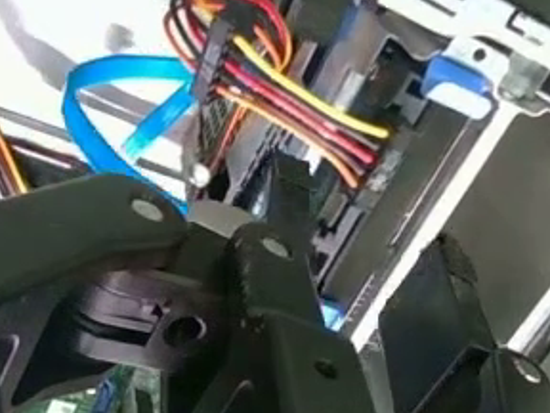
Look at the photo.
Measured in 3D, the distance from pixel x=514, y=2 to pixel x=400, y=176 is 5.6 centimetres.
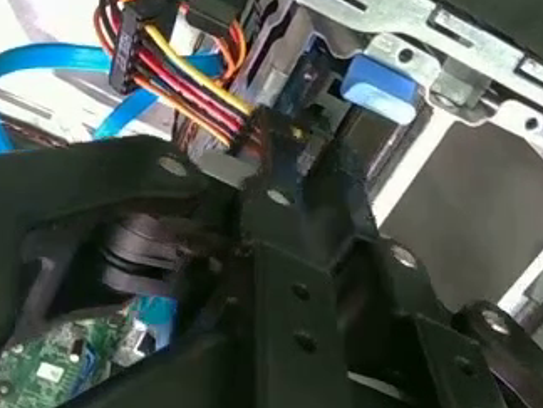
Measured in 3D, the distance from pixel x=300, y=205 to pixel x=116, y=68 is 6.6 centimetres.
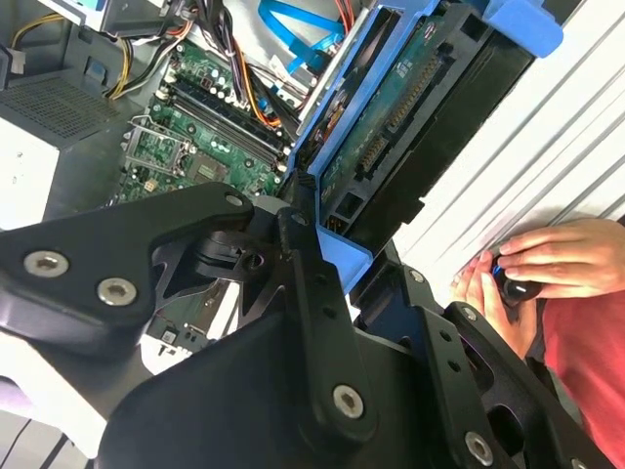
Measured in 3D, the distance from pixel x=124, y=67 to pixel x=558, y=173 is 48.8 centimetres.
